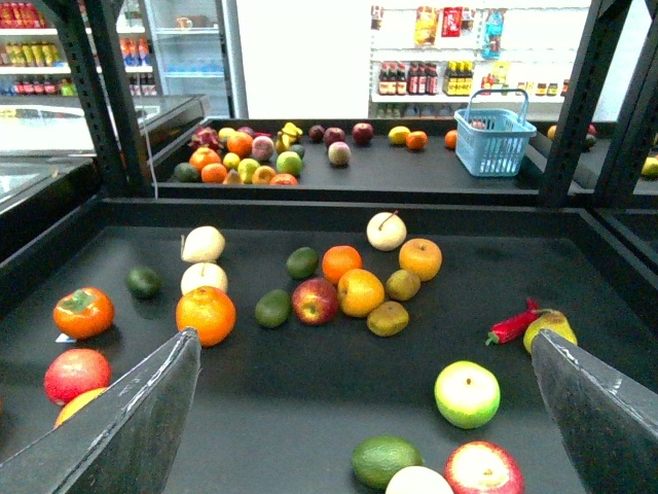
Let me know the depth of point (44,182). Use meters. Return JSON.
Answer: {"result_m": 0.906}
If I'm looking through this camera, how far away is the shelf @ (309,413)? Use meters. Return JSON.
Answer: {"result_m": 0.573}
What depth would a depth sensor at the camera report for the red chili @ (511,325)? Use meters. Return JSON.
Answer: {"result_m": 0.687}
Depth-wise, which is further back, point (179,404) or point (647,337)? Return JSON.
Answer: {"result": "point (647,337)"}
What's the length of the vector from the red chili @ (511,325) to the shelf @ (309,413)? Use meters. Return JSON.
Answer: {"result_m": 0.368}
